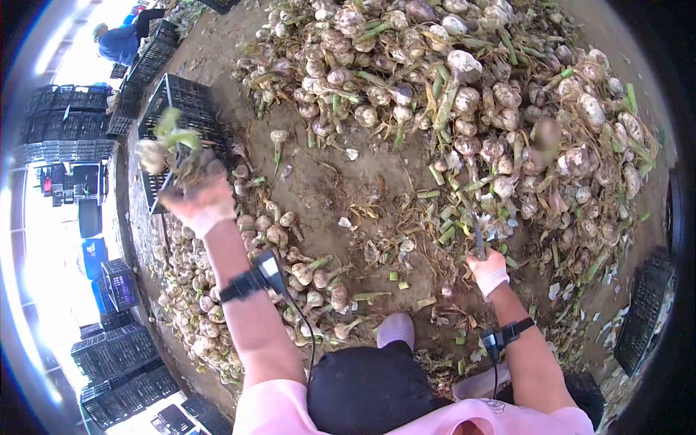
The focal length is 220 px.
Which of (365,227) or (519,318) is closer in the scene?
(519,318)

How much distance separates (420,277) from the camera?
0.48m

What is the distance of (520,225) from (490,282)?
15.2 cm

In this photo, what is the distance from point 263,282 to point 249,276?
2.6 cm

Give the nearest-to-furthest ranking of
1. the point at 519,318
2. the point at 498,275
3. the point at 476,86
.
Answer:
1. the point at 519,318
2. the point at 476,86
3. the point at 498,275

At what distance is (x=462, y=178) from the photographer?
43.6cm

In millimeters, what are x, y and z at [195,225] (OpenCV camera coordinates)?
(-226, 11, 281)

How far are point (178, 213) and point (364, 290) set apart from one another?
44.1 centimetres

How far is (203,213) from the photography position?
286mm

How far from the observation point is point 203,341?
541 mm

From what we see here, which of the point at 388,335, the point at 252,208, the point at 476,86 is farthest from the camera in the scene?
the point at 252,208

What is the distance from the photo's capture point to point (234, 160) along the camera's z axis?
0.63 meters

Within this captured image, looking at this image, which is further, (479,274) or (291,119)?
(291,119)

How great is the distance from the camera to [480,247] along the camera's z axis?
1.256 ft

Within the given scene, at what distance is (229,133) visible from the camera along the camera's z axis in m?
0.65

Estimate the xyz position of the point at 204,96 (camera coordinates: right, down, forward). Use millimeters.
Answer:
(-539, -465, 627)

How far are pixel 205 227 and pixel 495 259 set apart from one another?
52.0 cm

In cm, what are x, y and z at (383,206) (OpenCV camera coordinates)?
(8.7, -2.6, 50.0)

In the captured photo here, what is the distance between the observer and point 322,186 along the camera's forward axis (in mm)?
550

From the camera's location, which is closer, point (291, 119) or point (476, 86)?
point (476, 86)

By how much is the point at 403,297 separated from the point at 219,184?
459mm

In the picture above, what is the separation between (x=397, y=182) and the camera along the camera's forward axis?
0.49 metres

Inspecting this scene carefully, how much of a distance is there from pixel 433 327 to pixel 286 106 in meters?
0.71
